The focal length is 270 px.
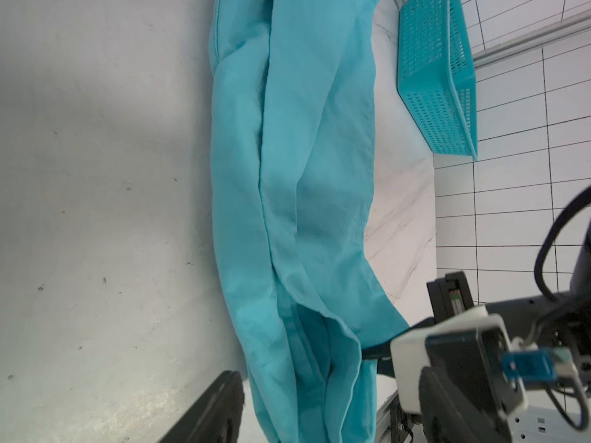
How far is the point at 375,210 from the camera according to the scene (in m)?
0.434

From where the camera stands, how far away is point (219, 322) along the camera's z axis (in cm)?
21.0

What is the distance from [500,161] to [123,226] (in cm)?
80.9

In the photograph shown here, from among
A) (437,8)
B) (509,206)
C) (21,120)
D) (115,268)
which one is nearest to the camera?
(21,120)

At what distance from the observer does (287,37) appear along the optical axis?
0.229 meters

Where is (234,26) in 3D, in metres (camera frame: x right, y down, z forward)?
(-0.043, -0.135, 0.207)

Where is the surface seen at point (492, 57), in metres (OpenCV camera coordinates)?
(0.529, -0.411, 0.673)

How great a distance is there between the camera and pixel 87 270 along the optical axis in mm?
154

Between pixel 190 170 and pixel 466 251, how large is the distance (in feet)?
2.405

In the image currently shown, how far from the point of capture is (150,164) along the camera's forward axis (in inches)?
7.08

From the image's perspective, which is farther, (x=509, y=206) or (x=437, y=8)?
(x=509, y=206)

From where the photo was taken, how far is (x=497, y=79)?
26.26 inches

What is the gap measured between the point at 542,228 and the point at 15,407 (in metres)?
0.848

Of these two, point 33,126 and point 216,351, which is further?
point 216,351

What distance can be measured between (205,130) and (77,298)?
0.125 meters

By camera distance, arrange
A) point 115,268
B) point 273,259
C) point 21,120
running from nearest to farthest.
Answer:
point 21,120 → point 115,268 → point 273,259

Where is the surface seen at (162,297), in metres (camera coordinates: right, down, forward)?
(-0.085, 0.046, 0.182)

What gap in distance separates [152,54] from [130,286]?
13.8cm

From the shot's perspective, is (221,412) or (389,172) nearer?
(221,412)

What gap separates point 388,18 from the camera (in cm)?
51.6

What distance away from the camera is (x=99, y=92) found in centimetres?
16.2

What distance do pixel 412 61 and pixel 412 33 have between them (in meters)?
0.062

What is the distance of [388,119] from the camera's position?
0.497 meters
